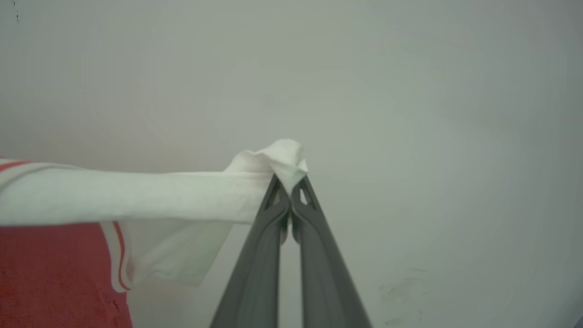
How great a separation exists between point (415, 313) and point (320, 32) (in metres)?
0.582

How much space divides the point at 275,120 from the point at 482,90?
32.0 centimetres

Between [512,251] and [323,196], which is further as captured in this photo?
[512,251]

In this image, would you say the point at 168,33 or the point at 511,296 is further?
the point at 511,296

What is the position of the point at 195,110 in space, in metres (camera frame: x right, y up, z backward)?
(-0.136, 0.076, -0.322)

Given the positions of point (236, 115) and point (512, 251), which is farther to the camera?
point (512, 251)

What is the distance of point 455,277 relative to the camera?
471mm

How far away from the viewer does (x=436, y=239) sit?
432 mm

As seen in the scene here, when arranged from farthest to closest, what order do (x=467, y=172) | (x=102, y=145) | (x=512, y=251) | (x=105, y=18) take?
(x=512, y=251), (x=467, y=172), (x=102, y=145), (x=105, y=18)

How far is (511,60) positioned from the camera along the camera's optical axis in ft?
1.075

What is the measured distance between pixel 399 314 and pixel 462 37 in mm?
531

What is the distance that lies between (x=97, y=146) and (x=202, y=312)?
349 mm

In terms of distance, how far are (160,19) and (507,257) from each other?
75.8cm

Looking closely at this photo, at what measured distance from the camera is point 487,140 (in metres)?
0.378

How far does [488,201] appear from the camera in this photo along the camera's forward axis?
0.418 m

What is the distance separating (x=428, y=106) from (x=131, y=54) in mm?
431

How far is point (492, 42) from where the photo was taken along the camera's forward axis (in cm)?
32.0

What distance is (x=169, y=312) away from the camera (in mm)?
427

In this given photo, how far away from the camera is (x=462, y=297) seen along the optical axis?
0.493 meters

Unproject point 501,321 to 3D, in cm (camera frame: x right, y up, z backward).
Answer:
(52.1, -39.0, -54.2)

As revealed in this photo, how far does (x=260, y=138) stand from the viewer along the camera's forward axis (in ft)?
1.121

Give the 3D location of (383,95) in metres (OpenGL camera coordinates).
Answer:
(0.135, 0.101, -0.338)

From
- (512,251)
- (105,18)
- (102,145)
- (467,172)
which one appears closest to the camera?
(105,18)
